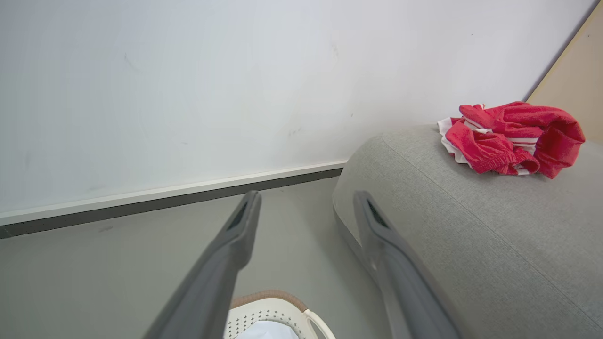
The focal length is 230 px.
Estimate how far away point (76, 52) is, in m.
0.352
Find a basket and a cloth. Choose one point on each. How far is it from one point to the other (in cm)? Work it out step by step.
Basket: pixel (271, 305), depth: about 37.9 cm
Cloth: pixel (518, 138), depth: about 37.7 cm
Difference in the image plane: about 50.6 cm
Depth difference = 37.9 - 37.7 = 0.2 cm
Total distance = sqrt(difference in the image plane^2 + depth difference^2) = sqrt(50.6^2 + 0.2^2) = 50.6 cm
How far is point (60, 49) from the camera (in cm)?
34.0
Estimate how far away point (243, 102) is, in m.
0.541
